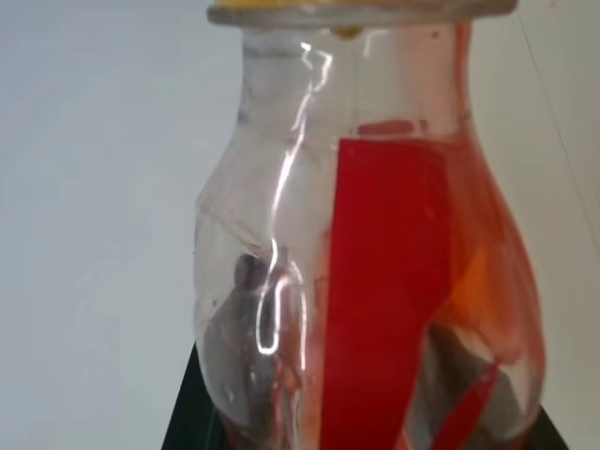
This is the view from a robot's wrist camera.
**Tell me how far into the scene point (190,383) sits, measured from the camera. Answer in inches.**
Depth: 2.6 in.

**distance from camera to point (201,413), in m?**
Approximately 0.063 m.

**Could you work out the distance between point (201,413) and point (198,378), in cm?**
roughly 0.6 cm

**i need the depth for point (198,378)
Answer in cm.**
It's 6.7 cm away.

